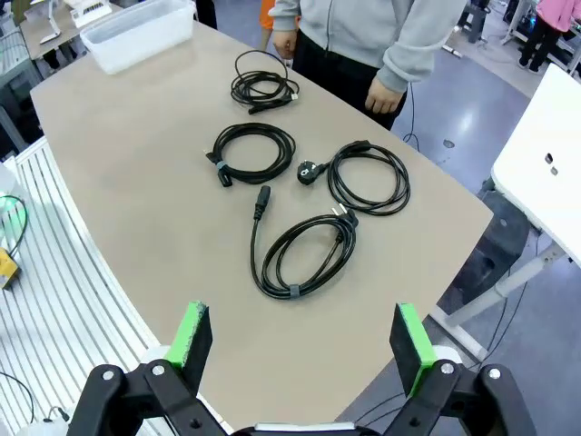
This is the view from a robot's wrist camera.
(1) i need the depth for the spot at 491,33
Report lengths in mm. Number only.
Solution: 3238
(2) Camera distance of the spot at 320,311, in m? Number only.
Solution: 0.468
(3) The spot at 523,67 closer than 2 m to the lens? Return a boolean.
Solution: False
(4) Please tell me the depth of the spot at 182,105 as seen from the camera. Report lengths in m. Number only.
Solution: 0.684
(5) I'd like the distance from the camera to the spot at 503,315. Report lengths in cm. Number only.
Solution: 135.6
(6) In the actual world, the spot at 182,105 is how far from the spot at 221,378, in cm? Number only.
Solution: 57.5
